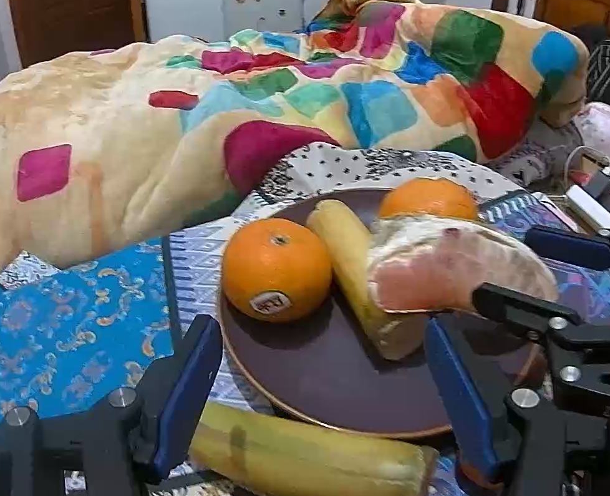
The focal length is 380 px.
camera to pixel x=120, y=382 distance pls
200 mm
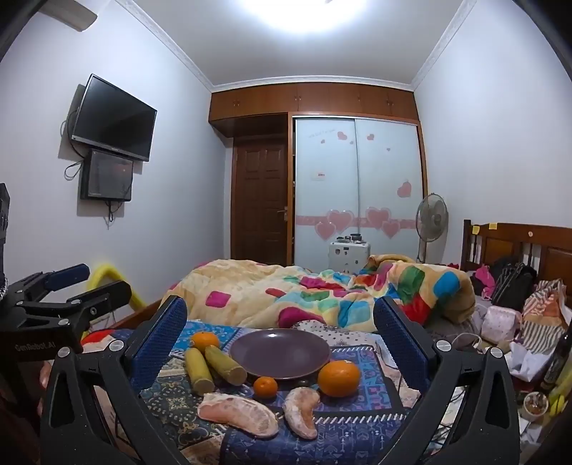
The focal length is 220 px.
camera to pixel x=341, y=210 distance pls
2256 mm
